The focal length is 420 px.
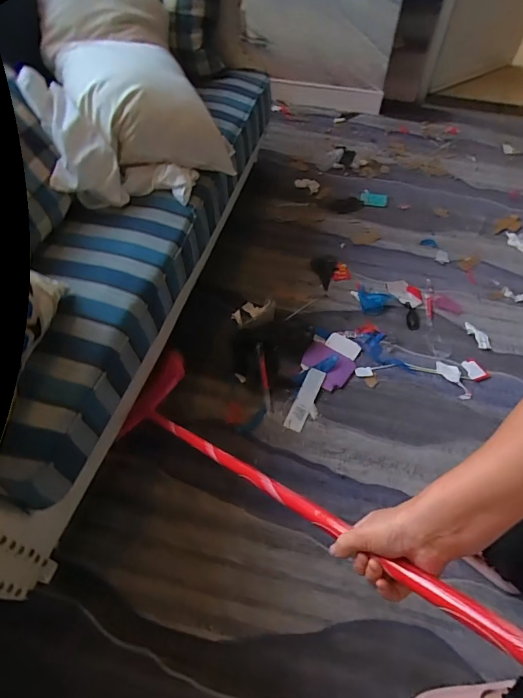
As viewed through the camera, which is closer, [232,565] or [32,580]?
[32,580]

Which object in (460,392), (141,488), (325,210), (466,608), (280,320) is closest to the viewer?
(466,608)

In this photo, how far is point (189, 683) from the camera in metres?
0.800

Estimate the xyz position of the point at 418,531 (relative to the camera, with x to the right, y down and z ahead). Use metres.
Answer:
(0.143, 0.167, 0.382)

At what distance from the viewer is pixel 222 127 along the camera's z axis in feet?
4.241

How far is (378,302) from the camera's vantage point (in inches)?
53.41

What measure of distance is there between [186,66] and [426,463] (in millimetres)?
1524

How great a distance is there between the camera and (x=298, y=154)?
6.499 ft

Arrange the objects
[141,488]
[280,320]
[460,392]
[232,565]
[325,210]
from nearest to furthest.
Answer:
[232,565]
[141,488]
[460,392]
[280,320]
[325,210]

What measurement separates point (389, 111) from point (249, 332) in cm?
165.7

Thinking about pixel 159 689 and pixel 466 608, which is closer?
pixel 466 608

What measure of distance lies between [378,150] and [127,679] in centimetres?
210.0

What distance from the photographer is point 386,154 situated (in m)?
1.917

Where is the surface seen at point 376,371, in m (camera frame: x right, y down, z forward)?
(0.332, 0.065, 1.211)

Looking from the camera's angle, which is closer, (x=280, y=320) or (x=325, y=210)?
(x=280, y=320)

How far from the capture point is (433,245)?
1.531m

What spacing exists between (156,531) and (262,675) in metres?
0.359

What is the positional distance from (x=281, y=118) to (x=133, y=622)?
7.252ft

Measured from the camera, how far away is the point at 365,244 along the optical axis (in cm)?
154.9

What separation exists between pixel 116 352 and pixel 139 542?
1.501 feet

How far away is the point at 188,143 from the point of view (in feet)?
3.535

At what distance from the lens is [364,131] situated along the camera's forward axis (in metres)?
2.088

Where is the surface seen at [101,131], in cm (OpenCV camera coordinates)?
(-37.8, -51.1, 98.7)
